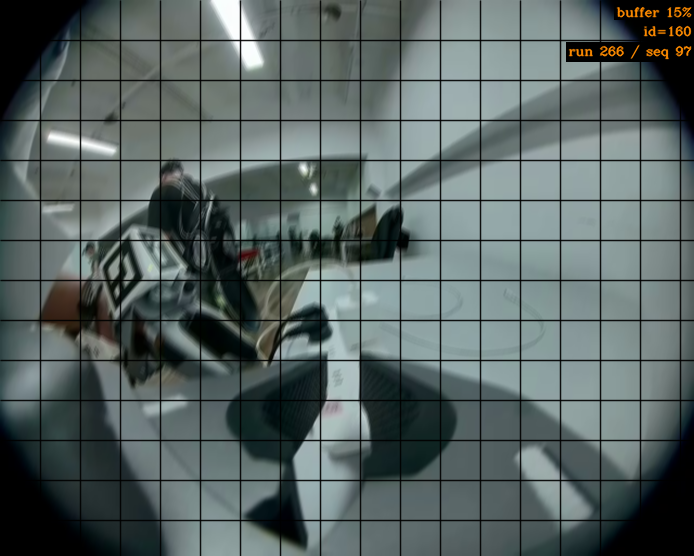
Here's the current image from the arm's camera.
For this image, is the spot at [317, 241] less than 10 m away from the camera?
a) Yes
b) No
a
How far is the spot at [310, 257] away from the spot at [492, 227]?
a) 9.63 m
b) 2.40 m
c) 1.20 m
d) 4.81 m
d
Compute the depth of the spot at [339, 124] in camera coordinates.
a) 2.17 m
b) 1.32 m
a
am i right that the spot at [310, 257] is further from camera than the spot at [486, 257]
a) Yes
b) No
a
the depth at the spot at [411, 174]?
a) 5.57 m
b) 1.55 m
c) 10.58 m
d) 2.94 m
b
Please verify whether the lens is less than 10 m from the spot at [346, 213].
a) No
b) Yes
b
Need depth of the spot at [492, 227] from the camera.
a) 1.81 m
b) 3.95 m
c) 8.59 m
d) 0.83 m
d
